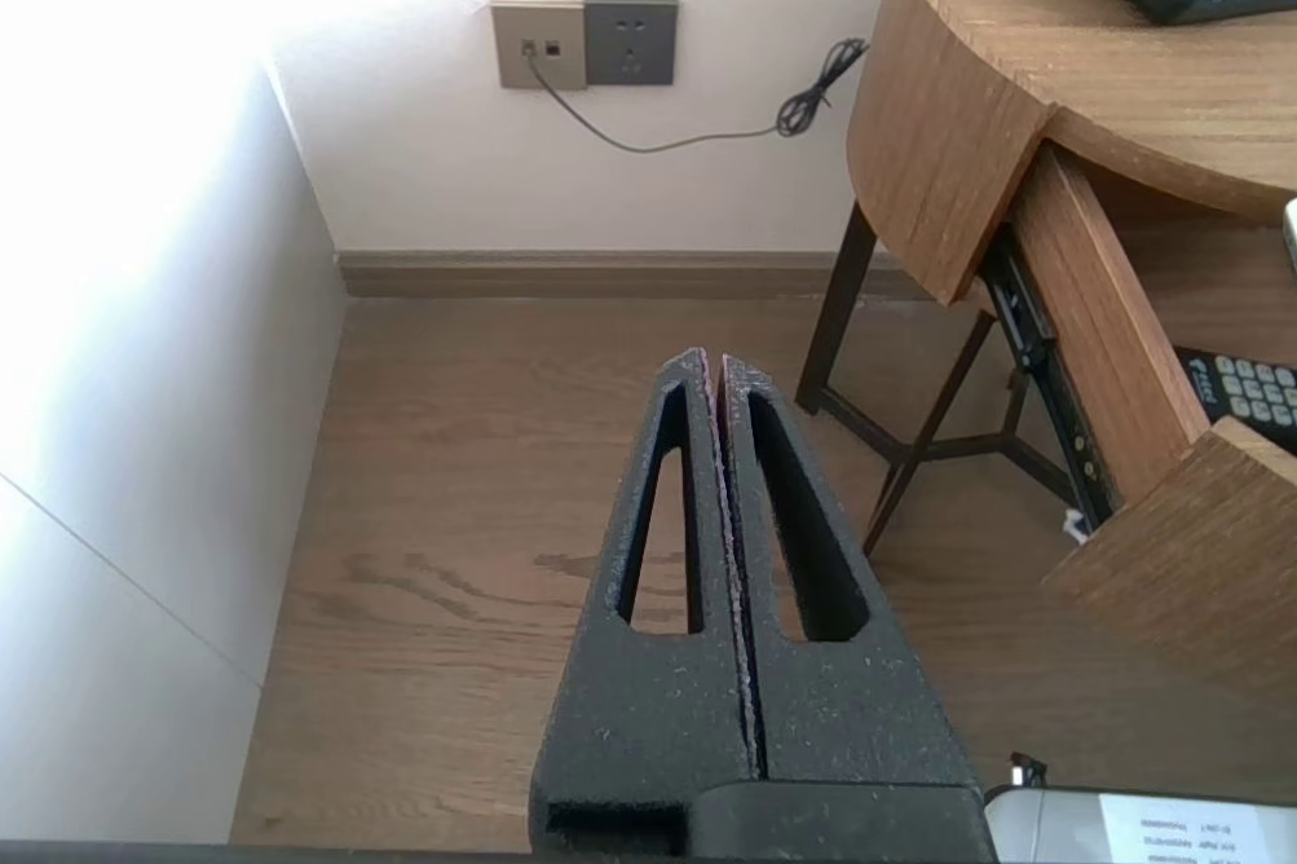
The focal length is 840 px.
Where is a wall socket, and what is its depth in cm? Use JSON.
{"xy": [542, 25], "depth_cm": 79.3}
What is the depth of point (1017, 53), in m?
0.446
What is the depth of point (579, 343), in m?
1.068
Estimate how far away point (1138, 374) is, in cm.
38.9
